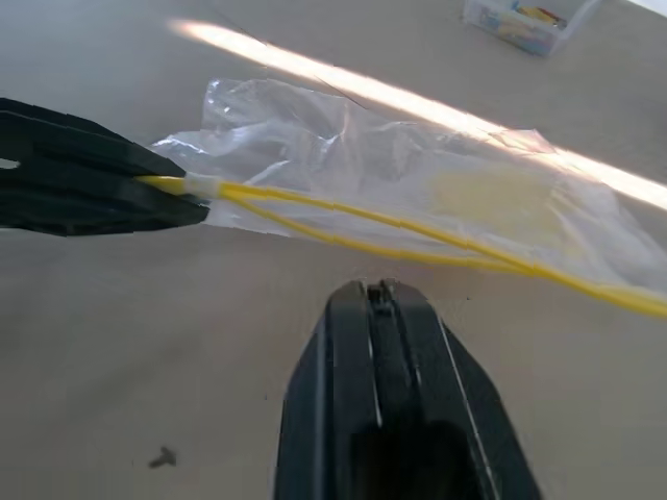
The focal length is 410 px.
The depth of the spot at <391, 320> is 7.4 centimeters.
Comparing the spot at <400, 305> with the spot at <100, 183>, the nearer to the camera is the spot at <400, 305>.
The camera sees the spot at <243, 195> at a depth of 14.0 centimeters.
From the viewpoint of this photo, the spot at <410, 97> is 30.1 centimeters away.
The spot at <466, 355> lies at roughly 6.9 centimeters from the camera.
